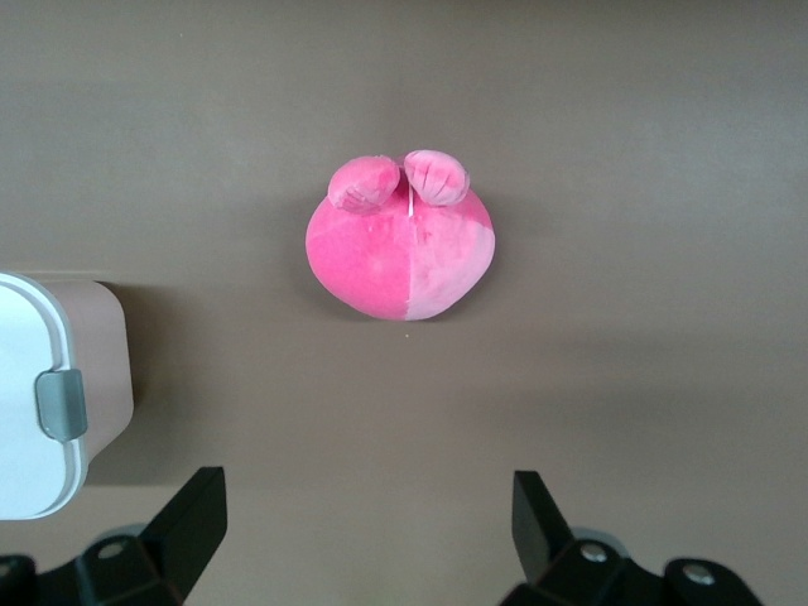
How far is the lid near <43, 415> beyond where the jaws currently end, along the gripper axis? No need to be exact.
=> 272 millimeters in the pointing direction.
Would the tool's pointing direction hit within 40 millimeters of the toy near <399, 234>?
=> no
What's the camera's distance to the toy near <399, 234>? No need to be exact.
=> It's 420 millimeters away.
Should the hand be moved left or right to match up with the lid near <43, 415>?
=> Should be left.
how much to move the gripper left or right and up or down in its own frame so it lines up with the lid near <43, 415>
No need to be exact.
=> You'd move 317 millimeters left and 73 millimeters down.
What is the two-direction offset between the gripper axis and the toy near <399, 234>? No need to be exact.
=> It's 7 millimeters right and 90 millimeters up.
